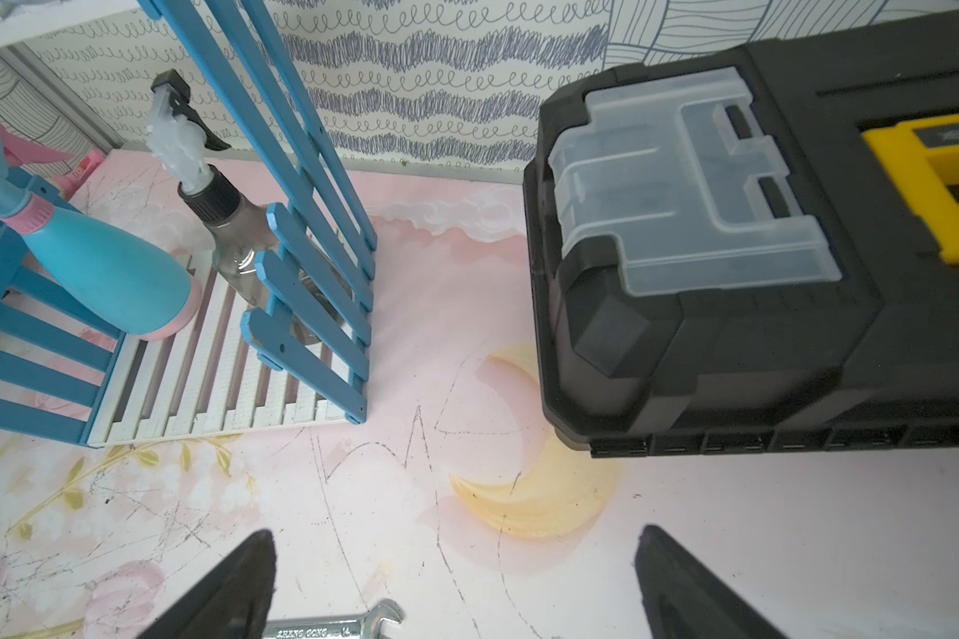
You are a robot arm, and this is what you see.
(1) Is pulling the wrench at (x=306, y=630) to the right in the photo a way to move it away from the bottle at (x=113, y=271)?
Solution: Yes
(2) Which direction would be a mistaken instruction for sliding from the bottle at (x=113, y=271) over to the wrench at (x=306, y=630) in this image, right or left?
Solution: Left
